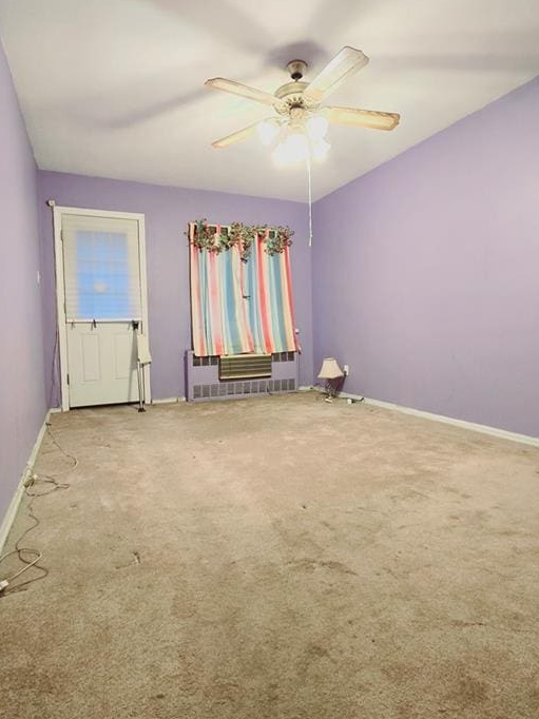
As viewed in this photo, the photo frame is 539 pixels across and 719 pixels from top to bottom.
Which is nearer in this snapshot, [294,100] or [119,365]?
[294,100]

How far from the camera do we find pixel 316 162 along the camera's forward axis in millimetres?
4208

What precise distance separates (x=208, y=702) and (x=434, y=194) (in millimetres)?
3999

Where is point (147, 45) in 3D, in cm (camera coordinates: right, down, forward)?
(-76, -195, 233)

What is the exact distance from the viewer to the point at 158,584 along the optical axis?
135 cm

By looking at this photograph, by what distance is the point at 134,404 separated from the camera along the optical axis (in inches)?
186

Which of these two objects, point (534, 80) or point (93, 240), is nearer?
point (534, 80)

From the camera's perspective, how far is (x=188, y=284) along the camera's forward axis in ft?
16.2

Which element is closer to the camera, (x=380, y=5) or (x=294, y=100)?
(x=380, y=5)

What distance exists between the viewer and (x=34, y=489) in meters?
2.19

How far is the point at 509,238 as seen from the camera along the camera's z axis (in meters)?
3.04

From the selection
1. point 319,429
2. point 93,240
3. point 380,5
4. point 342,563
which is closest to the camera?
point 342,563

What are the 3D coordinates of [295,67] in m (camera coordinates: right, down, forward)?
(0.17, -1.94, 2.51)

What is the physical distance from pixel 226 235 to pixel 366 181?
183 cm

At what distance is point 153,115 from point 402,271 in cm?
277

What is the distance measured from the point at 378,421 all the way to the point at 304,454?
126cm

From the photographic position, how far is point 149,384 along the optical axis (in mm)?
4791

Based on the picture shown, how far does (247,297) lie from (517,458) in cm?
347

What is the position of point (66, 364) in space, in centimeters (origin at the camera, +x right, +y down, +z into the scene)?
(-231, 5, 437)

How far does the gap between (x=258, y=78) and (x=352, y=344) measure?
10.0 feet

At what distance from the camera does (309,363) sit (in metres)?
5.73

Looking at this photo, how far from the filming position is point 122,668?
1.01 metres

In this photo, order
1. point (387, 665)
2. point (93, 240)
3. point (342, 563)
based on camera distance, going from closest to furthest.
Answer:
point (387, 665)
point (342, 563)
point (93, 240)
